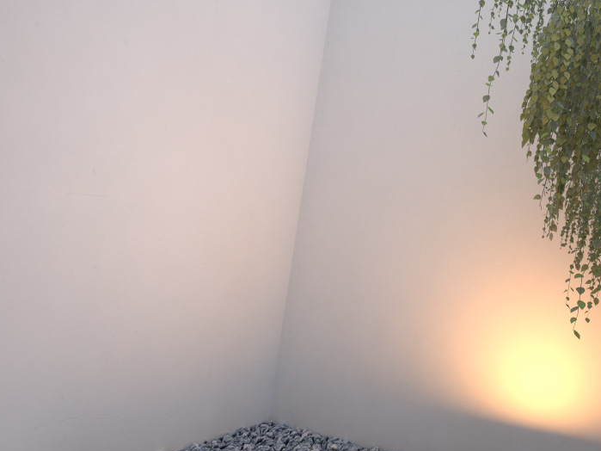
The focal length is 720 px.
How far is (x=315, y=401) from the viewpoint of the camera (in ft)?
13.5

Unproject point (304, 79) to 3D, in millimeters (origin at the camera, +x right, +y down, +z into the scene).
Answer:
(20, -777, 4126)

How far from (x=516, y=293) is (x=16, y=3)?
2300mm

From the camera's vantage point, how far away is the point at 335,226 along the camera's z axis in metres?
4.12

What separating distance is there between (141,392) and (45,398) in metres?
0.46

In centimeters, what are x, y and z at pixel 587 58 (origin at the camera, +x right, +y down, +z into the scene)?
(77, -48, 193)

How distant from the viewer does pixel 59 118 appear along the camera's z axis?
302cm

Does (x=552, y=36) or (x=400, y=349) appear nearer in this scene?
(x=552, y=36)

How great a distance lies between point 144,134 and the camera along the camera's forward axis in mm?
3327

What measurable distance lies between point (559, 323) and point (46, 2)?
2436 mm

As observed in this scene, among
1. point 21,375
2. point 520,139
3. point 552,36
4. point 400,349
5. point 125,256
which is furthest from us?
point 400,349

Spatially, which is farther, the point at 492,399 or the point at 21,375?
the point at 492,399

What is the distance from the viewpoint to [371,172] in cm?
401

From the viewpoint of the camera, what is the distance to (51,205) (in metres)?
3.04

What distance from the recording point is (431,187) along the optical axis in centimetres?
381

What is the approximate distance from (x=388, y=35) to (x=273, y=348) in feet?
5.93

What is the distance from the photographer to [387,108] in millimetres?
3981

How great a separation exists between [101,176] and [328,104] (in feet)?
4.63

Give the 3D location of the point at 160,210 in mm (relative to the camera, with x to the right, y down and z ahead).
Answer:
(-563, -58, 3448)

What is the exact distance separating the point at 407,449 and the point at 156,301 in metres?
1.45

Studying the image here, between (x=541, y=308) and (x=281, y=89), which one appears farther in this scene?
(x=281, y=89)

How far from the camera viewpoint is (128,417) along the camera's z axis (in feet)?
11.4

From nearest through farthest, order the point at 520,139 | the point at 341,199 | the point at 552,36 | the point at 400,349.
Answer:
the point at 552,36 → the point at 520,139 → the point at 400,349 → the point at 341,199
